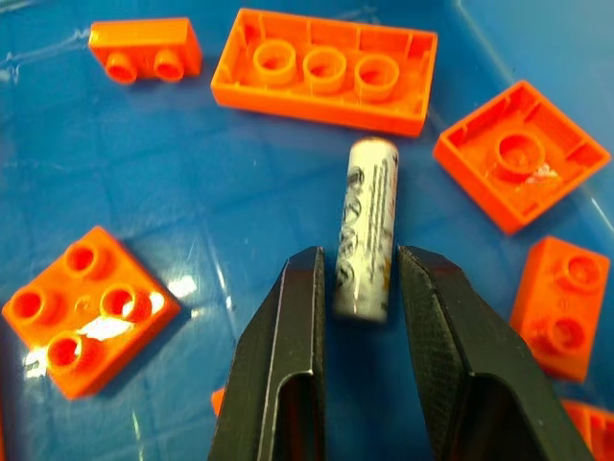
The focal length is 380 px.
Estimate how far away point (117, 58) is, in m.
0.120
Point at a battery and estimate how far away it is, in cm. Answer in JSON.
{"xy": [366, 226], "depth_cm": 10.0}
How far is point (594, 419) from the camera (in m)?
0.084
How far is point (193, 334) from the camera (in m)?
0.103
